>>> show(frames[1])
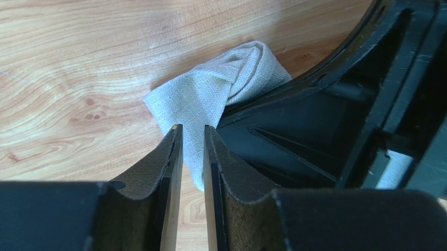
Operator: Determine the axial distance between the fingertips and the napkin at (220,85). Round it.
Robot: 0.02 metres.
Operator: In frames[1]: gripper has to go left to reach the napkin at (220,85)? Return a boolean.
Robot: False
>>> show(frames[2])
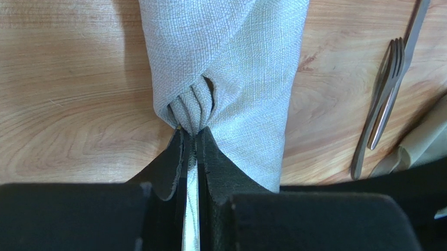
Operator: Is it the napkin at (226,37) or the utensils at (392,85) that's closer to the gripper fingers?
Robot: The napkin.
